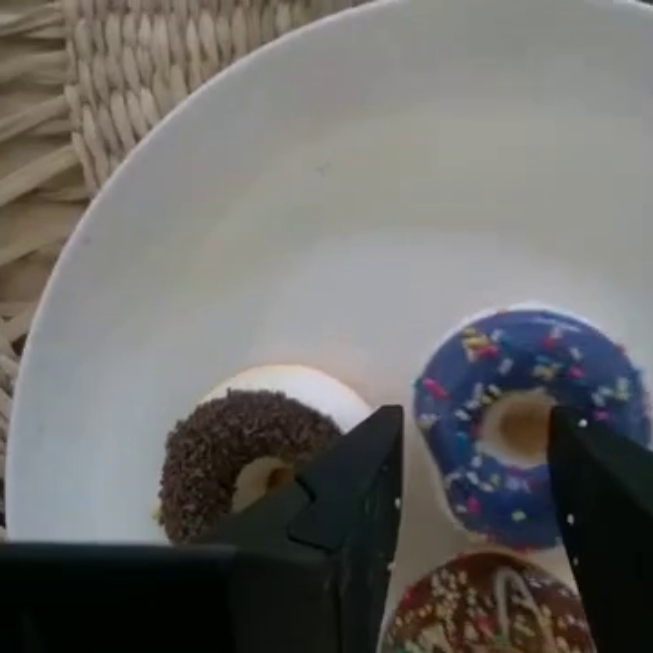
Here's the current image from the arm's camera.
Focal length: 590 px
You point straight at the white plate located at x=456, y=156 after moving zero inches left and two inches up.
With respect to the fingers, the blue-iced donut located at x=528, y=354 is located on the right.
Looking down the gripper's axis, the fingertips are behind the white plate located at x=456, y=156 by two inches.
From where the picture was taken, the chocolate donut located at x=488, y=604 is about four inches away.
